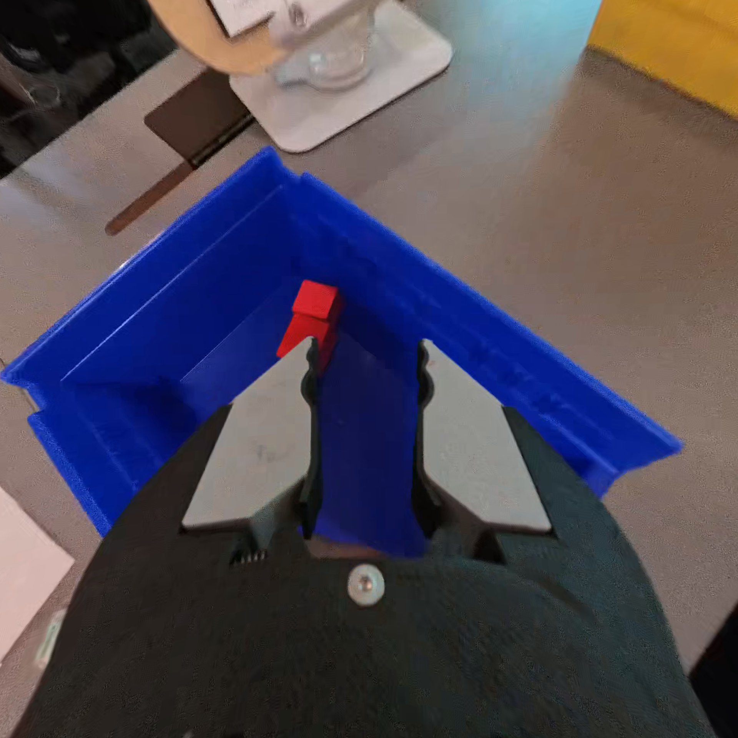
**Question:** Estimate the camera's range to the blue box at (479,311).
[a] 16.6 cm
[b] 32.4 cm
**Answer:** a

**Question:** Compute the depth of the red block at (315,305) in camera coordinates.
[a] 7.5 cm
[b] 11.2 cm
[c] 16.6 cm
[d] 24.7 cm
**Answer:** d

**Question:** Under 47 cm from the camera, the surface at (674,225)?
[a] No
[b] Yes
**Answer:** b

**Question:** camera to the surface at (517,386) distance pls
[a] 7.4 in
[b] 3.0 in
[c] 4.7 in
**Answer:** a

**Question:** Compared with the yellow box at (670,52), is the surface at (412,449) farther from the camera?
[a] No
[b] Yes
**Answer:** a

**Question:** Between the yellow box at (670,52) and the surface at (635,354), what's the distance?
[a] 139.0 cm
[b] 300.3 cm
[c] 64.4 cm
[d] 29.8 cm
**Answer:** d

